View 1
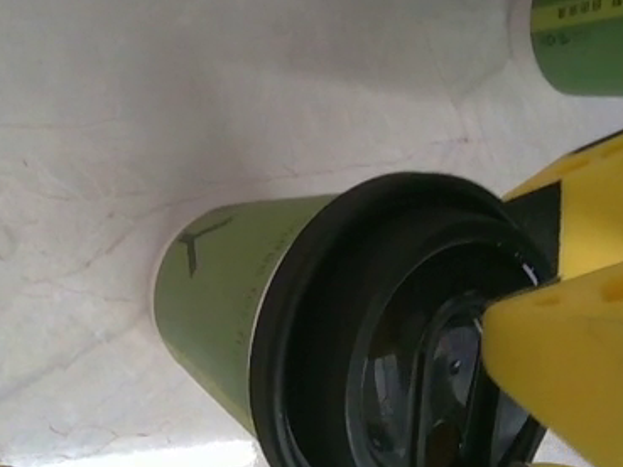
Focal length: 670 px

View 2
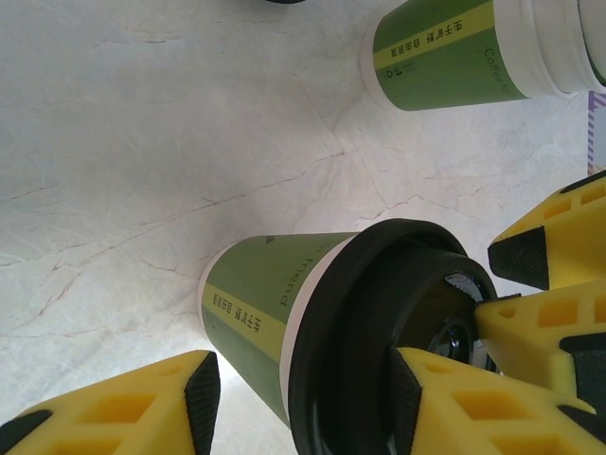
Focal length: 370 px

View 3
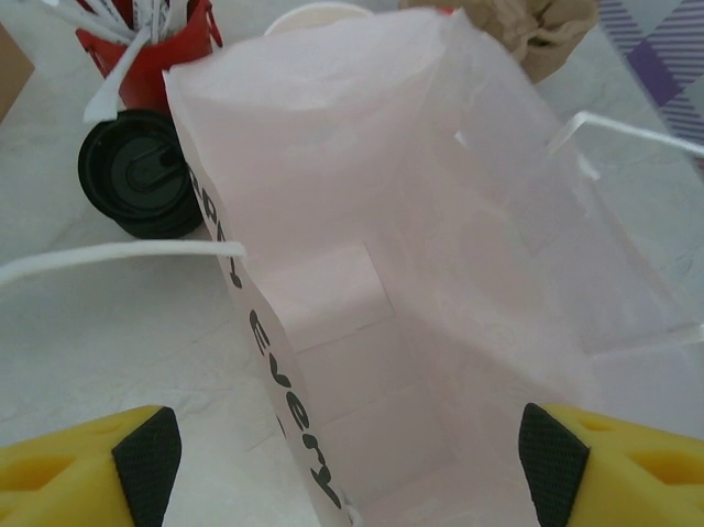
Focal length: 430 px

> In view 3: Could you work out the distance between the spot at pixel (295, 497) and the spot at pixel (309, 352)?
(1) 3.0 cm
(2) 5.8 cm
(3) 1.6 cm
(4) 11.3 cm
4
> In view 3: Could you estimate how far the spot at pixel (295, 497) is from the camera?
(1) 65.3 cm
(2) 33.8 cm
2
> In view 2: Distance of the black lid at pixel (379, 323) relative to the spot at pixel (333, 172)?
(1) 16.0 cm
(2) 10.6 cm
1
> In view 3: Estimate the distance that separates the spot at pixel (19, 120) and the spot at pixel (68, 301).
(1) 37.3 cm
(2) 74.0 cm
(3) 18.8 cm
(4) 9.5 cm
3
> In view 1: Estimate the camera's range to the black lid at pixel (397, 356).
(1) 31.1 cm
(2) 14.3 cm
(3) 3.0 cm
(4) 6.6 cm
2
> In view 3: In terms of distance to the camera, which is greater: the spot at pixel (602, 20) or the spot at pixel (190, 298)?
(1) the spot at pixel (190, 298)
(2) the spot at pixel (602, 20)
2
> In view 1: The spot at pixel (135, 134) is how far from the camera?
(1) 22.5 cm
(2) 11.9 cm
1
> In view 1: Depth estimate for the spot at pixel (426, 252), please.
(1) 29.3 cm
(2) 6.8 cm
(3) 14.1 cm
3
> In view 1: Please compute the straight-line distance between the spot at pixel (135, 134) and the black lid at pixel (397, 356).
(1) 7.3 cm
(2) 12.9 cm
2
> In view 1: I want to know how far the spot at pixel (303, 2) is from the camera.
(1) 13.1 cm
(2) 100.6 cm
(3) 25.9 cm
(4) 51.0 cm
3
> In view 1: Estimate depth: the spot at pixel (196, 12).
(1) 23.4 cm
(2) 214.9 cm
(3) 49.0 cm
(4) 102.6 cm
1
